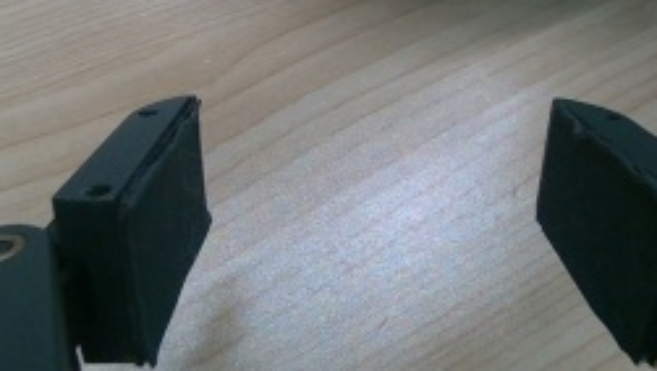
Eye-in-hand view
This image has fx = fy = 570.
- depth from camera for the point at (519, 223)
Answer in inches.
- about 5.6 in
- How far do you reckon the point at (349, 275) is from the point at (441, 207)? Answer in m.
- about 0.030 m
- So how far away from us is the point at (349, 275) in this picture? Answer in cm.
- about 13.4 cm
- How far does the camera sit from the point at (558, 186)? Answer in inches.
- about 3.9 in
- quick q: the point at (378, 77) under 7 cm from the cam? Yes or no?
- no
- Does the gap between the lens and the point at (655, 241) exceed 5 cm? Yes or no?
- yes
